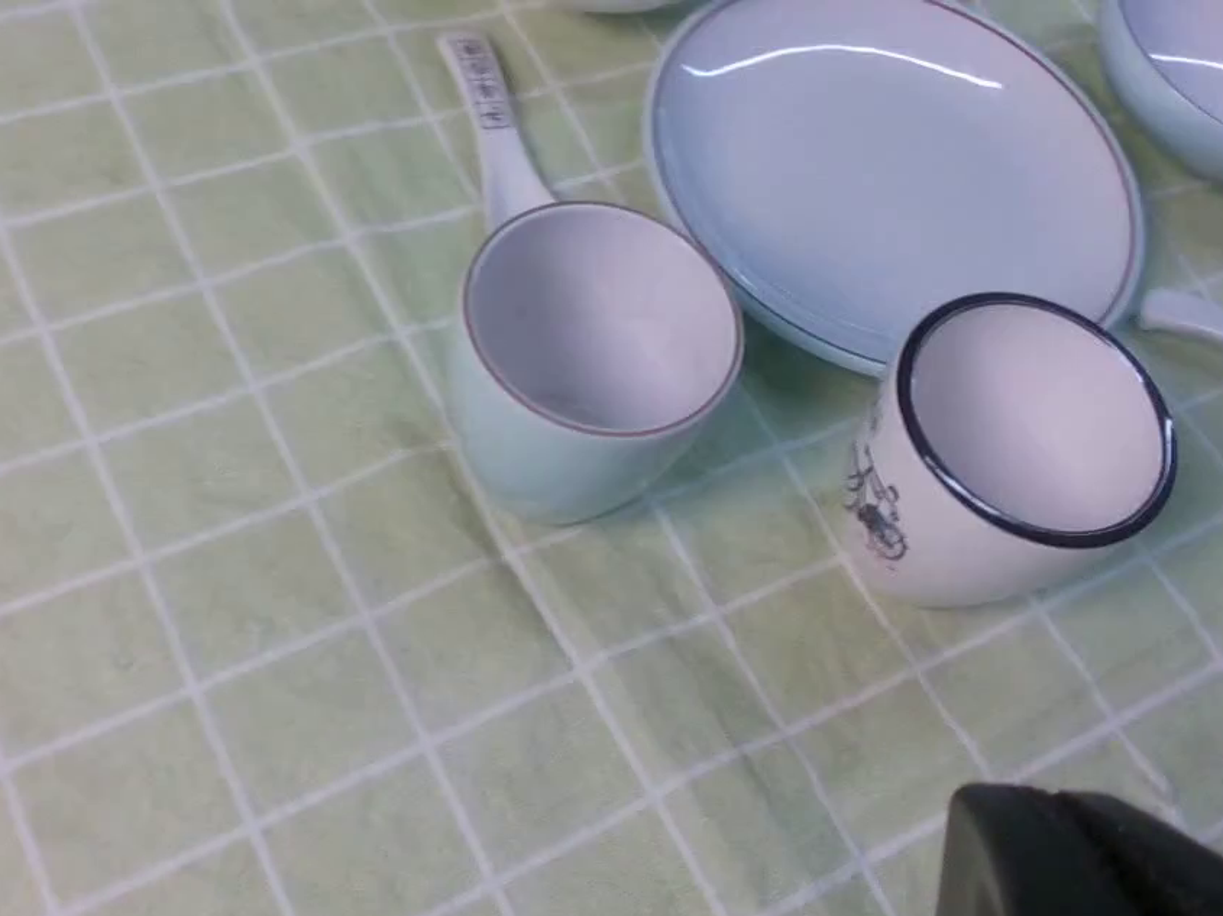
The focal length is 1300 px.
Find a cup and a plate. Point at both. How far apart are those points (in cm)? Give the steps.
Cup: pixel (1009, 475), depth ≈ 38.4 cm
Plate: pixel (893, 175), depth ≈ 46.7 cm
Difference across the image ≈ 11.1 cm
Depth difference = 46.7 - 38.4 = 8.3 cm
Straight-line distance = √(difference across the image² + depth difference²) = √(11.1² + 8.3²) = 13.9 cm
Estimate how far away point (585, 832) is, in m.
0.340
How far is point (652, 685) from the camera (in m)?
0.362
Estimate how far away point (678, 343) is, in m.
0.359
